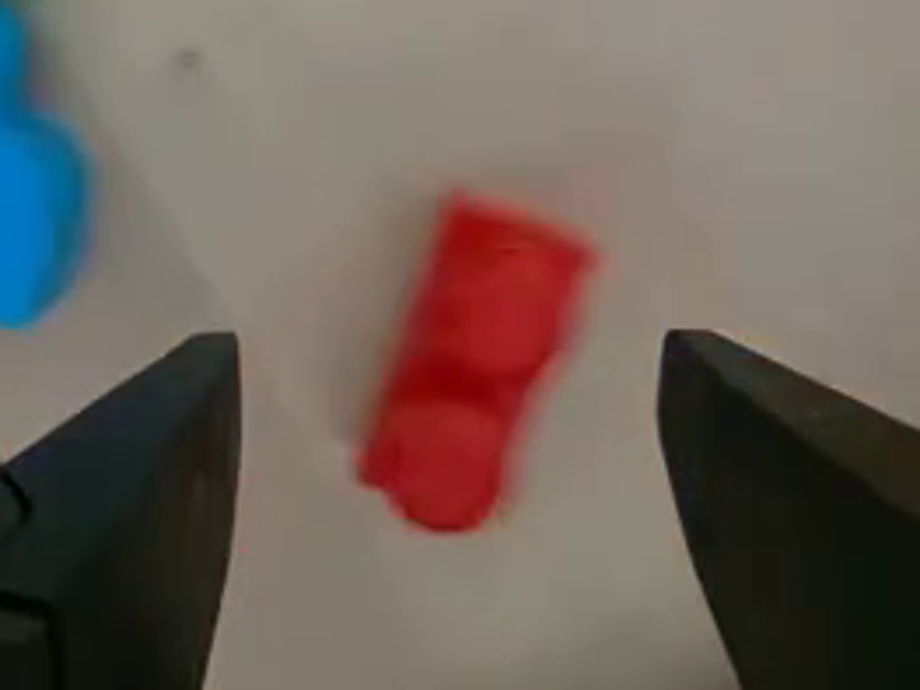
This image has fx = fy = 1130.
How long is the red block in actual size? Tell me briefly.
My estimate is 2.5 inches.
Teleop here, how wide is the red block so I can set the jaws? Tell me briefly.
Roughly 1.1 inches.
